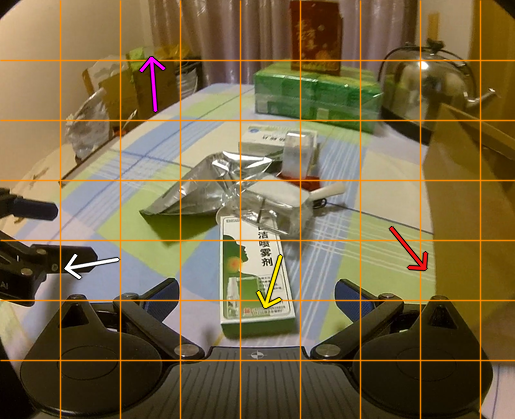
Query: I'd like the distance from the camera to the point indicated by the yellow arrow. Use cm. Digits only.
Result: 17.0
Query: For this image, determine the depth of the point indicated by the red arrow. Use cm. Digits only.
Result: 21.6
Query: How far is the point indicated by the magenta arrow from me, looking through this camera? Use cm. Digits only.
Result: 106.3
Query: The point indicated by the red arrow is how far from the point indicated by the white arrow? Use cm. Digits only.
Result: 32.3
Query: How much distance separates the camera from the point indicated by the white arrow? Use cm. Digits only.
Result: 11.9
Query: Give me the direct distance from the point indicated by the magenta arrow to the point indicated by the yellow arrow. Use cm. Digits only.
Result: 147.8
